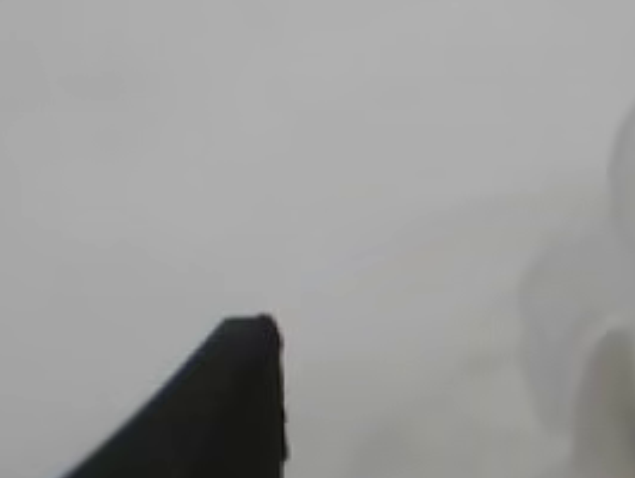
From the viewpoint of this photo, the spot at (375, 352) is 26.4 centimeters away.
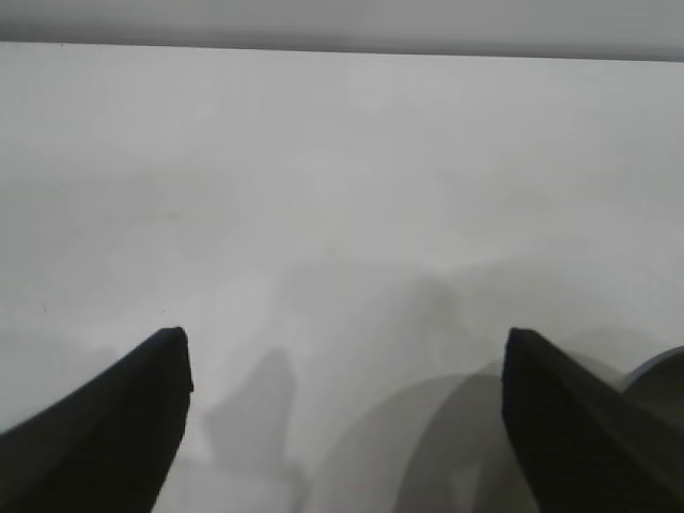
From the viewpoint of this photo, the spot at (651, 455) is 7.4 centimeters away.
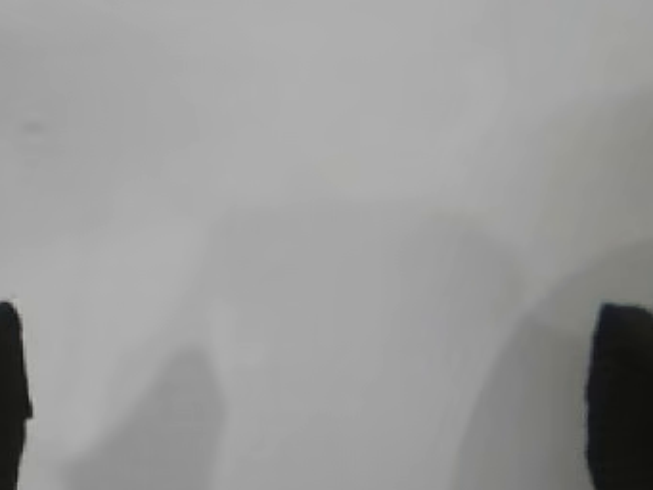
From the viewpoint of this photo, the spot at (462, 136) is 32.0 centimeters away.
